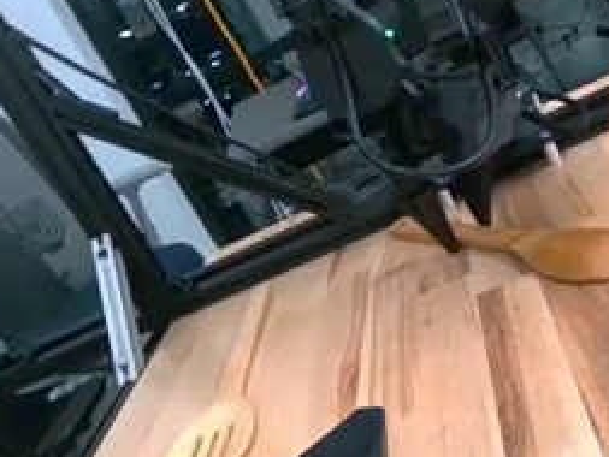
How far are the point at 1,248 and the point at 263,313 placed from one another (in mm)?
2298

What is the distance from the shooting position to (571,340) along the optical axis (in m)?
0.426

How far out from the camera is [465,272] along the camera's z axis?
58.4 centimetres

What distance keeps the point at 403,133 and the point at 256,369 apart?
21.5 cm

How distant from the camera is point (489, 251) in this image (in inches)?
23.53

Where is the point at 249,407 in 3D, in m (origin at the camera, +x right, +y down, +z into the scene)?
(-0.037, 0.126, 0.554)

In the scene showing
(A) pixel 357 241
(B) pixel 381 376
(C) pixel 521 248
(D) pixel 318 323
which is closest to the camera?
(B) pixel 381 376

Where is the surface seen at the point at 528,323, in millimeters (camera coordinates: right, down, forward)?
(139, 59, 468)

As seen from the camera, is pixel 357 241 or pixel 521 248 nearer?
pixel 521 248

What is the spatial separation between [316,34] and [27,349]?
60.4 centimetres

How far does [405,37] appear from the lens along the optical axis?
54.4cm

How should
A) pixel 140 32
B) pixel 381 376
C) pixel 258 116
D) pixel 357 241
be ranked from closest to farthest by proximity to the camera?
pixel 381 376, pixel 357 241, pixel 258 116, pixel 140 32

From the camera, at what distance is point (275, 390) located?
1.851 feet

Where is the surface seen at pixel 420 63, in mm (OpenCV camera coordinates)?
(83, -115, 552)

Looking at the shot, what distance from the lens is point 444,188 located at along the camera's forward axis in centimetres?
63.3

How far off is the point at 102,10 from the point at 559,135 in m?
3.526

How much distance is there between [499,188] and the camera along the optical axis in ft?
2.345

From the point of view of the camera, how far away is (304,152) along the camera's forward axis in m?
1.187

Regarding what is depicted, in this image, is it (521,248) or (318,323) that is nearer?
(521,248)

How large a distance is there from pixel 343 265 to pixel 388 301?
0.446 ft

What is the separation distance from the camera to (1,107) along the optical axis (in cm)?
78.2

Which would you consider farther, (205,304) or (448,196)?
(205,304)
